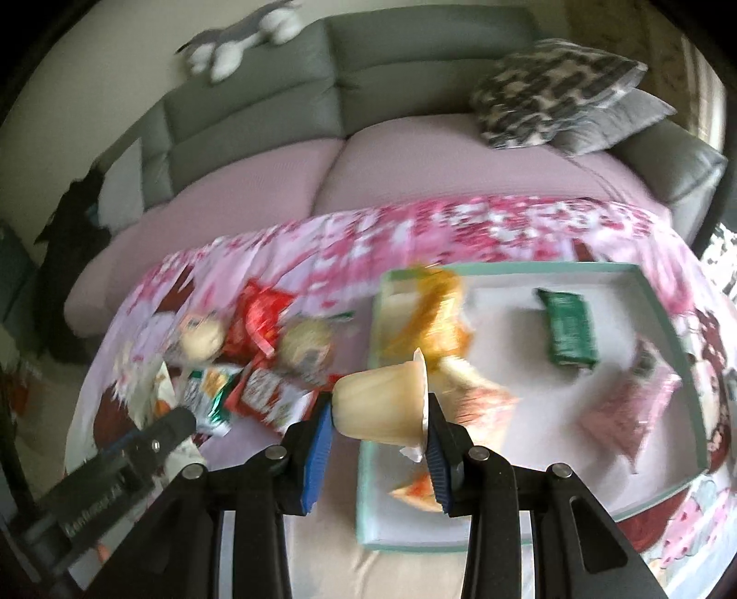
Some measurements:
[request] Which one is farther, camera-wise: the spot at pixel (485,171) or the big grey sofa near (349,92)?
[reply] The big grey sofa near (349,92)
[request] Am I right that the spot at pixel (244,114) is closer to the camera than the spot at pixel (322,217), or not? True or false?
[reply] False
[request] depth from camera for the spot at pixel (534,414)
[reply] 0.181 m
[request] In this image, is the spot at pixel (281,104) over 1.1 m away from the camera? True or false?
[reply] False
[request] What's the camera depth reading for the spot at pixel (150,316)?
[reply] 0.350 m
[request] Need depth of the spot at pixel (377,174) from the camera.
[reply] 0.457 m
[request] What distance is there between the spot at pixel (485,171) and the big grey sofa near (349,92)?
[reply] 0.636 m
